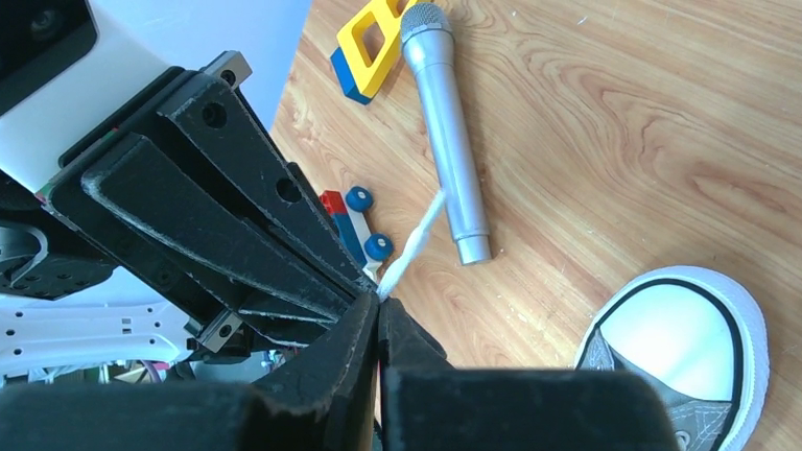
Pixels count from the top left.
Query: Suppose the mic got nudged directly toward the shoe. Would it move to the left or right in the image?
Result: Right
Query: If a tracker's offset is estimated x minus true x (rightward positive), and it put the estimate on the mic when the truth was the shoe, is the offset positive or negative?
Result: Negative
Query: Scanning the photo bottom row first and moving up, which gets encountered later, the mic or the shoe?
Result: The mic
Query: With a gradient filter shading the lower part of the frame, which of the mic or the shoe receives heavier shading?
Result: The shoe
